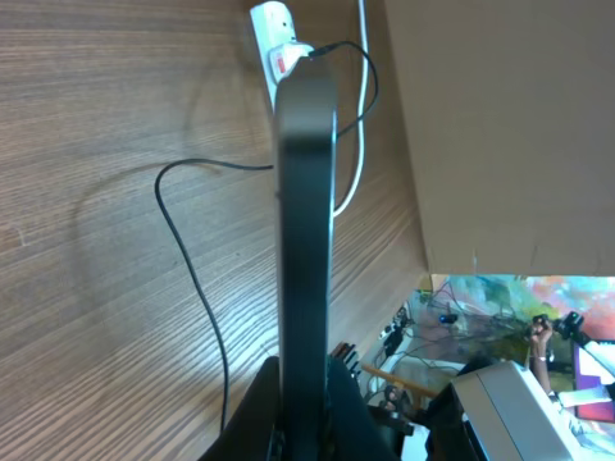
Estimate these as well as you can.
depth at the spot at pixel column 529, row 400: 5 inches
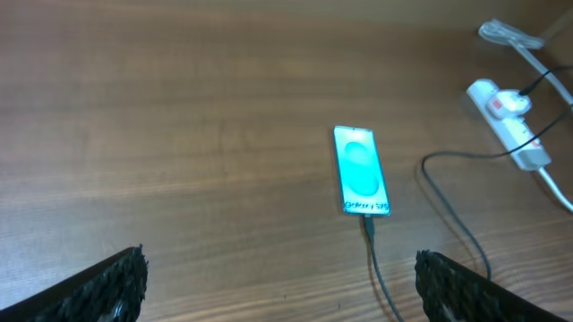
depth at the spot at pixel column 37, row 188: 13 inches
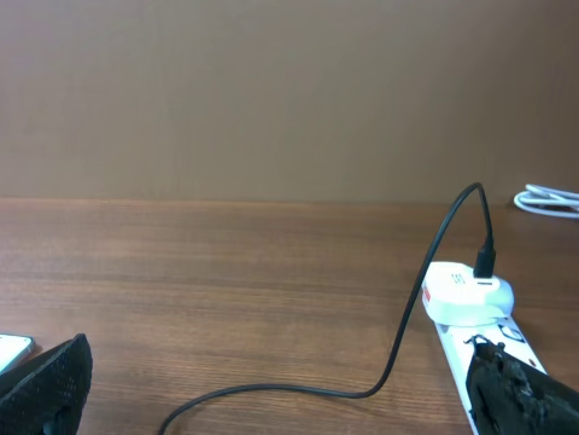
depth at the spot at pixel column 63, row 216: 23 inches
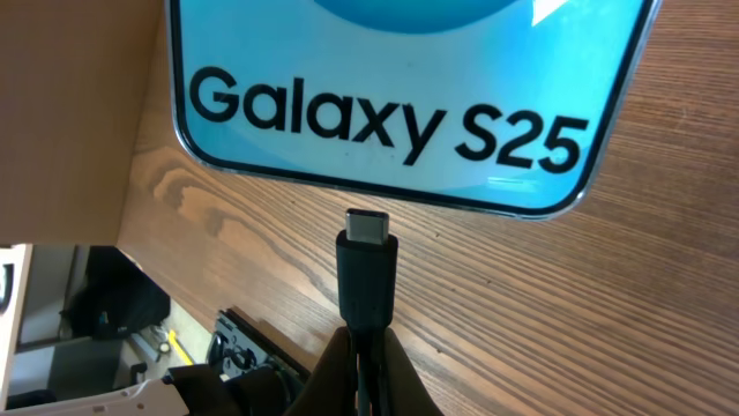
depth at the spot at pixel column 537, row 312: 12 inches
